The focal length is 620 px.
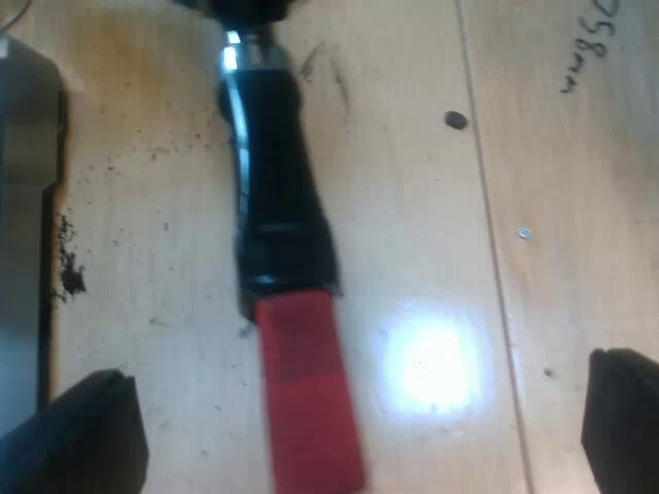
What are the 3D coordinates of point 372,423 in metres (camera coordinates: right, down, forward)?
(0.017, 0.080, 0.309)

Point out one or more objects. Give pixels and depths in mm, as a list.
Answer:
- tabletop (432, 207): 334 mm
- grey block (20, 207): 317 mm

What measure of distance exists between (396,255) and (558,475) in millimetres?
131

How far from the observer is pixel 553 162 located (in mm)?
332

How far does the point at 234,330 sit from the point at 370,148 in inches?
4.90

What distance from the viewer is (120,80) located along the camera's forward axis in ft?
1.24

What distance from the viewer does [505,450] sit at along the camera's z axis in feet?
0.98

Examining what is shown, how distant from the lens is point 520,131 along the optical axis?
33.9cm

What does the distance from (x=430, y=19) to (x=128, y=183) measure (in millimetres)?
198

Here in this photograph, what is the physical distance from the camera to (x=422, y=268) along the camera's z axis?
0.33 meters

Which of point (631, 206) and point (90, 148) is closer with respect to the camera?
point (631, 206)

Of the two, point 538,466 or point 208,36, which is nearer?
point 538,466

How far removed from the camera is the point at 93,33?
0.39m

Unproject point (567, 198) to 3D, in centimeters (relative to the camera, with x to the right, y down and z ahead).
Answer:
(11.9, -3.4, 32.6)

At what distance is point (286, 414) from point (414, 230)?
0.20 m

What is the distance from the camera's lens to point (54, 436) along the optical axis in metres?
0.09

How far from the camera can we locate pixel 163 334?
0.33 meters

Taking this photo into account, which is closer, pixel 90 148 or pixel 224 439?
pixel 224 439
